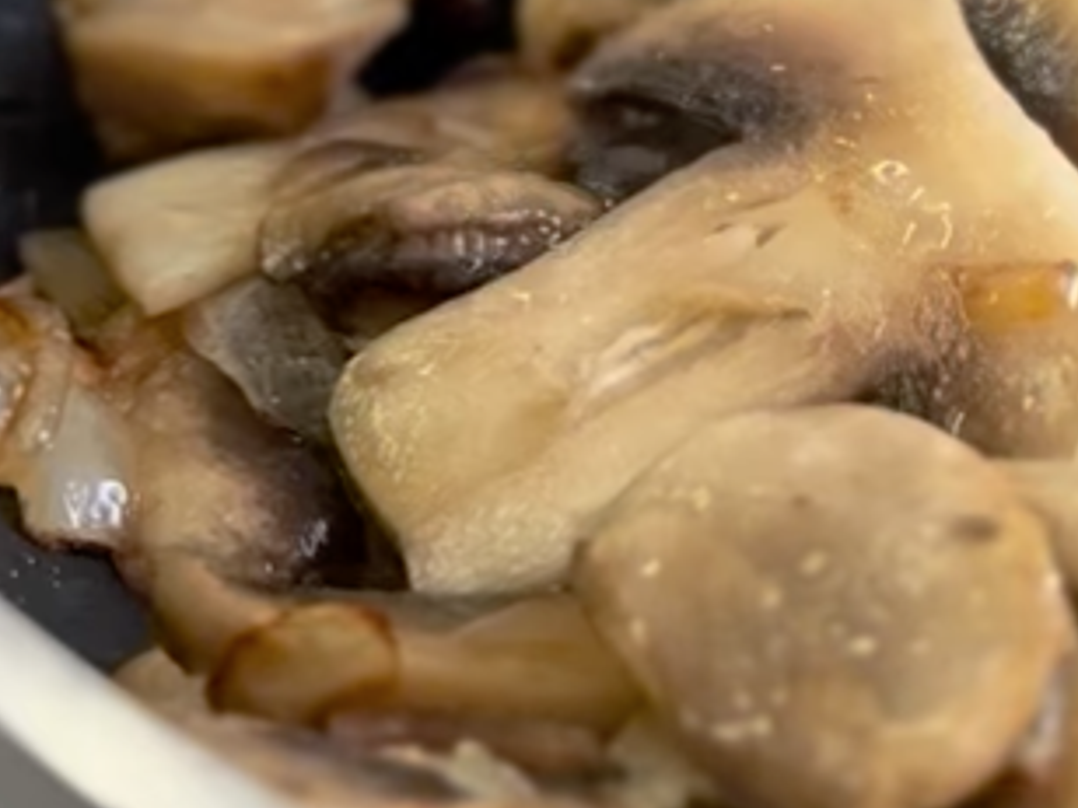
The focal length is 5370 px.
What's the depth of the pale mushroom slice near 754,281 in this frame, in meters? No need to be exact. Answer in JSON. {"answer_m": 0.28}
